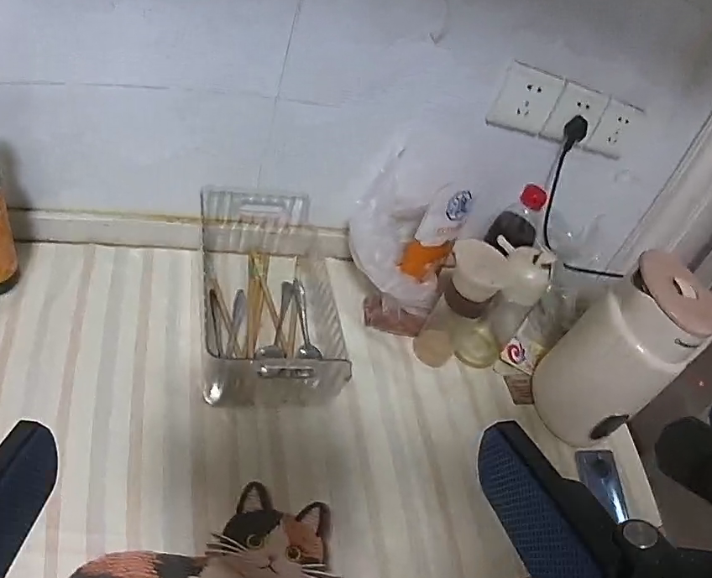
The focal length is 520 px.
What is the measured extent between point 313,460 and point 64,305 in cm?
33.3

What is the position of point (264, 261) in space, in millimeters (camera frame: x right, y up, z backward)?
(-120, 36, -672)

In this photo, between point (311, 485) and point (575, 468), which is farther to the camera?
point (575, 468)

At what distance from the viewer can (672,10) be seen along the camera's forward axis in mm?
511

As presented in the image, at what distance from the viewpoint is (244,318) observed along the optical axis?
0.603 m

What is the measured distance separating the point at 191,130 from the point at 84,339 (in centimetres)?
26.3

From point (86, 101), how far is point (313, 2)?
26.1cm

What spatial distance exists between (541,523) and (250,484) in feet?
1.422

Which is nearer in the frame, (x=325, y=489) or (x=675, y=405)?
(x=325, y=489)

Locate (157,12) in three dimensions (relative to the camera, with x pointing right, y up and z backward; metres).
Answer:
(-0.181, 0.268, -0.419)

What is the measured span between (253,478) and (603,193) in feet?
2.132

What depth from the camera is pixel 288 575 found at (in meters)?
0.425

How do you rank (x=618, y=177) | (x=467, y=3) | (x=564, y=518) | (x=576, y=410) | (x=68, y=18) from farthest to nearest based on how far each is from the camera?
1. (x=618, y=177)
2. (x=576, y=410)
3. (x=467, y=3)
4. (x=68, y=18)
5. (x=564, y=518)

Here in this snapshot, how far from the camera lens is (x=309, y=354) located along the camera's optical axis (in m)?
0.599

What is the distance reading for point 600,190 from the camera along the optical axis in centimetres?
73.7

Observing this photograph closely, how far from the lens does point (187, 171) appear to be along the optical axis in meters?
0.575

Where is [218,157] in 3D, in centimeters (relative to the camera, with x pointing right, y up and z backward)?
(-15.6, 15.3, -56.9)

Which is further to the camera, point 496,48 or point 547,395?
point 547,395

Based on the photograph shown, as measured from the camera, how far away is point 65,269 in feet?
1.835

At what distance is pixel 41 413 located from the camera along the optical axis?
0.437m

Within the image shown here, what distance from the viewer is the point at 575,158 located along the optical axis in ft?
2.224

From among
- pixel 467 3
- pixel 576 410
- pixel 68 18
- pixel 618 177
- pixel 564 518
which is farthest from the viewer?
pixel 618 177

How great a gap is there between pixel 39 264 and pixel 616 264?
85.6cm
